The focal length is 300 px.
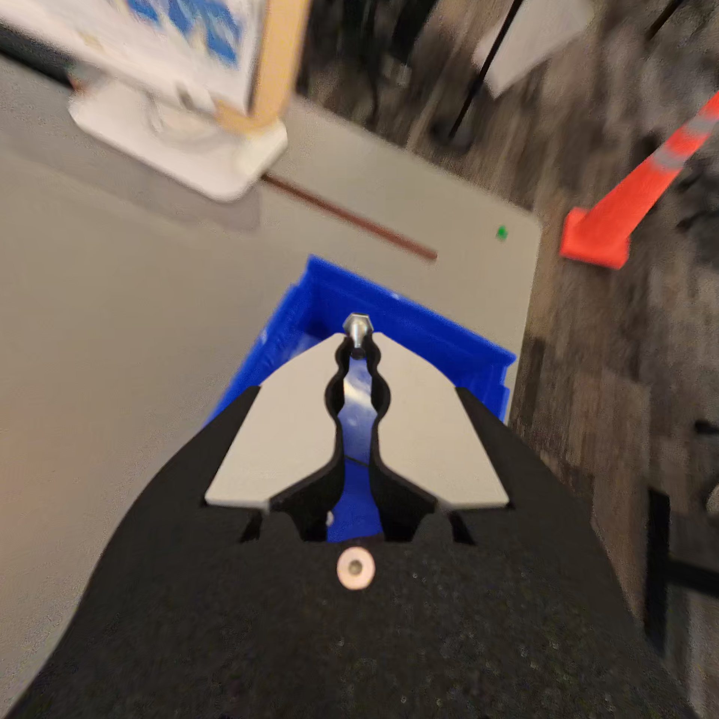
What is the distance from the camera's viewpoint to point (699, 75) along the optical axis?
8.548 ft

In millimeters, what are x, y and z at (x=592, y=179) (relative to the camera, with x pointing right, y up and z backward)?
(1397, 1075, -1805)

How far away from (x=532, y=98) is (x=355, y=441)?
8.721 ft

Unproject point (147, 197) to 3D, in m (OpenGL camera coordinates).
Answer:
(-0.255, 0.195, -0.363)

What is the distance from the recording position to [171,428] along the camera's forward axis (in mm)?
293

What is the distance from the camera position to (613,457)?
124.2 cm

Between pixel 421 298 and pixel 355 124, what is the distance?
158.9 centimetres

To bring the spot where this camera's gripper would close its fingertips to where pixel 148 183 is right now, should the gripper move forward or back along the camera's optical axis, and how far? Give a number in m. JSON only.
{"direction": "forward", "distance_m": 0.225}

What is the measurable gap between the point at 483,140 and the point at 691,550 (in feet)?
7.056

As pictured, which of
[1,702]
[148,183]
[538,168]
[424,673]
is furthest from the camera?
[538,168]

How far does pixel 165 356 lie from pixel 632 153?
9.658ft

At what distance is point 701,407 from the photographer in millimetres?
1425

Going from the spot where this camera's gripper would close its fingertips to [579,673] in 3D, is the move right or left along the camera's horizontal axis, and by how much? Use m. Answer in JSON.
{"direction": "right", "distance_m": 0.029}

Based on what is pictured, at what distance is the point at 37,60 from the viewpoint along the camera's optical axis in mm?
387

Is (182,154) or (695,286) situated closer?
(182,154)

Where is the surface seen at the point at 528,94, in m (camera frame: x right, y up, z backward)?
(1.098, 1.719, -1.954)

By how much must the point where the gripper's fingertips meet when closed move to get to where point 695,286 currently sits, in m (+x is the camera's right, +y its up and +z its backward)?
(1.884, 0.399, -1.547)

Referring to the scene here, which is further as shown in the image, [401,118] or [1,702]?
[401,118]

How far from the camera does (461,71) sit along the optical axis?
188.8cm

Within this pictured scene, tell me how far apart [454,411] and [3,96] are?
62.5 centimetres

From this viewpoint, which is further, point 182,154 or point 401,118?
point 401,118

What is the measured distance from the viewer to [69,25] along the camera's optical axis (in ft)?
0.813

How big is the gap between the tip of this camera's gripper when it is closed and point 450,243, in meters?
0.370

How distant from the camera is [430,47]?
189.3 cm

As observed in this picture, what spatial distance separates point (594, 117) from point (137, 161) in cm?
285.1

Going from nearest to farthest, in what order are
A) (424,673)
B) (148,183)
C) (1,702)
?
(424,673) < (1,702) < (148,183)

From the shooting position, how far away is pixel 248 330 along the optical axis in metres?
0.339
